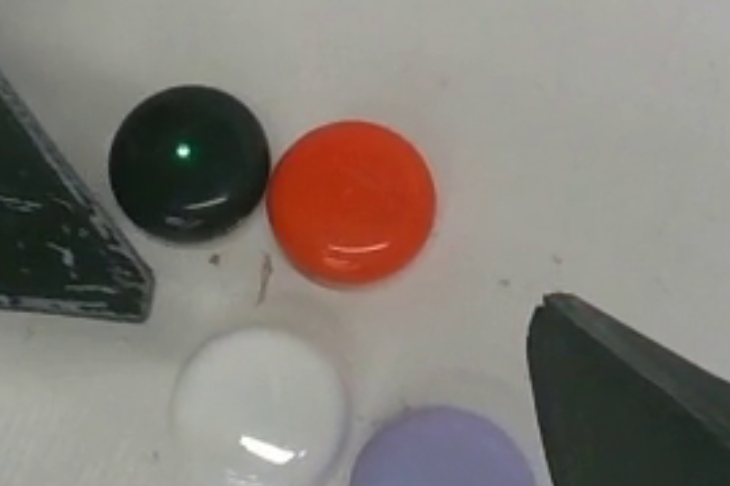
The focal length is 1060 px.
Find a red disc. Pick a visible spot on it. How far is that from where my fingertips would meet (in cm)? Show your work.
Where the fingertips would meet: pixel (246, 317), depth: about 14.9 cm
Red disc: pixel (351, 191), depth: about 30.4 cm
Ahead = object depth - fingertip depth = 30.4 - 14.9 = 15.5 cm
Right of the fingertips: about 2.9 cm
Down from the fingertips: about -1.8 cm
Straight-line distance = sqrt(ahead^2 + right^2 + down^2) = sqrt(15.5^2 + 2.9^2 + (-1.8)^2) = 15.9 cm
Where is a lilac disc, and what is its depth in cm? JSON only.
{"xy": [443, 484], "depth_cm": 27.2}
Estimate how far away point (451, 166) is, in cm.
32.4
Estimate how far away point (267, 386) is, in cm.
28.7
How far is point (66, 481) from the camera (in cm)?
30.3
